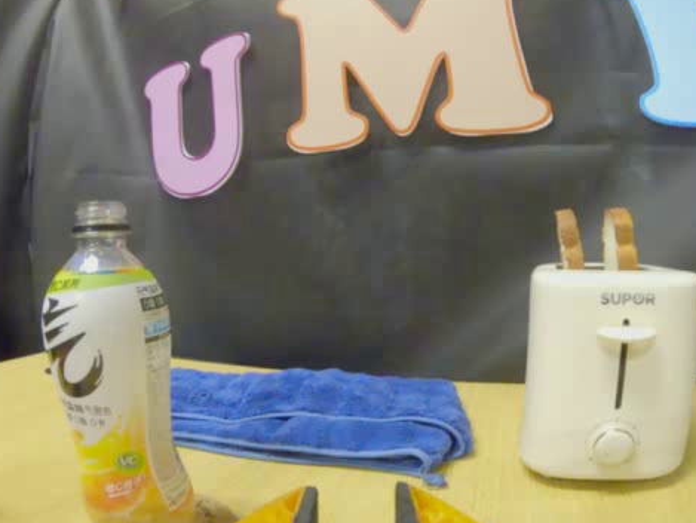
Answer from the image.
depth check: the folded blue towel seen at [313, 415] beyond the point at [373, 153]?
No.

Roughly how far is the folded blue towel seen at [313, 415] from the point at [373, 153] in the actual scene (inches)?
17.7

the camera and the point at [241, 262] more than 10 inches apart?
Yes.

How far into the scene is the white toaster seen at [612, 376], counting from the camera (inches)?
11.4

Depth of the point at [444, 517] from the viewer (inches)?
4.3

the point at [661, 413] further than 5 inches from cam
Yes.

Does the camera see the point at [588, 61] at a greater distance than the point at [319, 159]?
No.

